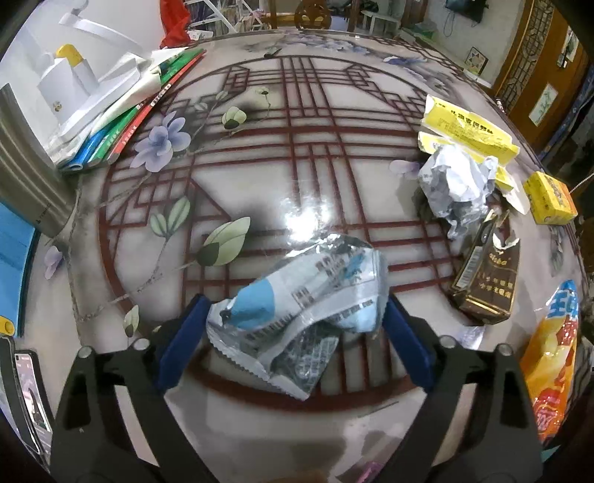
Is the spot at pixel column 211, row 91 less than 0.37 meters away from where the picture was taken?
yes
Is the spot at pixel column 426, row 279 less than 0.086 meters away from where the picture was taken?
no
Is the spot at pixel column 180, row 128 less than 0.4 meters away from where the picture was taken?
yes
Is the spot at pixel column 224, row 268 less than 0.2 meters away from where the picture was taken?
yes
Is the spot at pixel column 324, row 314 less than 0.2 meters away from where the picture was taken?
yes
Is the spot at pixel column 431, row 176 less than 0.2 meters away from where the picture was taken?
yes
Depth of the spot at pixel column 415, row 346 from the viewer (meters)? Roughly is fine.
0.07 meters
